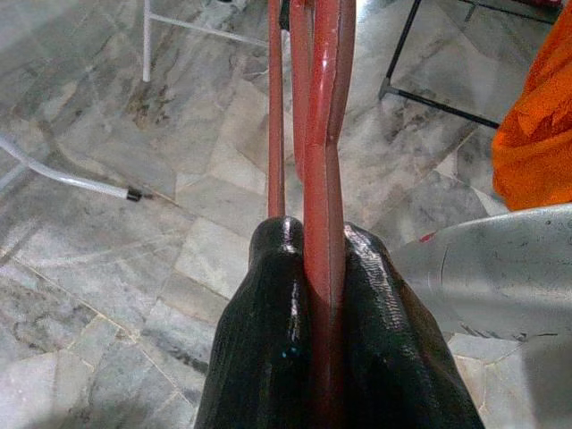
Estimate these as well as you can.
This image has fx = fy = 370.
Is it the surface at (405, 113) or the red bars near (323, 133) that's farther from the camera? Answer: I'd go with the surface at (405, 113).
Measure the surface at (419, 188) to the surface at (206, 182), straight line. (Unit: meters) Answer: Just about 0.598 meters.
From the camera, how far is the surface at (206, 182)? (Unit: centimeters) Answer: The surface at (206, 182) sits about 98.5 centimeters away.
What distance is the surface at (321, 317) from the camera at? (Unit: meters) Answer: Depth: 0.062 meters.
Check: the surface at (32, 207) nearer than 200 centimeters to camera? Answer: yes
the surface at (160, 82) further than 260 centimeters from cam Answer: no
